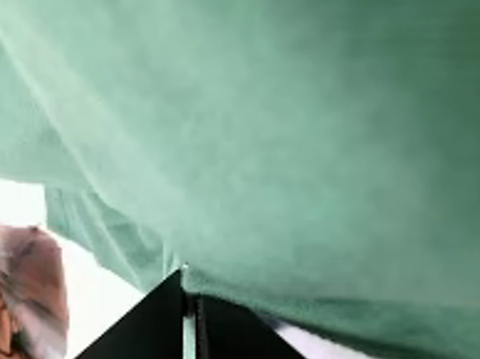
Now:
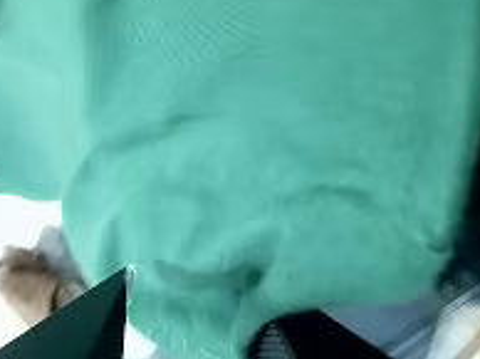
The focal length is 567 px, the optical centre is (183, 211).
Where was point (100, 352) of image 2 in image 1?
on the gripper
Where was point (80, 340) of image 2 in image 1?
on the gripper
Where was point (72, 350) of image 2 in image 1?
on the gripper
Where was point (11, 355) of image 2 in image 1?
on the gripper
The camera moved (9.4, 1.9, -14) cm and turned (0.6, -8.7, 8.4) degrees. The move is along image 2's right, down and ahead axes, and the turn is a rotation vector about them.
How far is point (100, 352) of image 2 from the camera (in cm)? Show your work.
In image 1: it moves with the camera, so can't triangulate
Depth by eye: about 13.0 cm
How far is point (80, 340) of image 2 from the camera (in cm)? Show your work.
In image 1: it moves with the camera, so can't triangulate
Depth by eye: about 12.0 cm
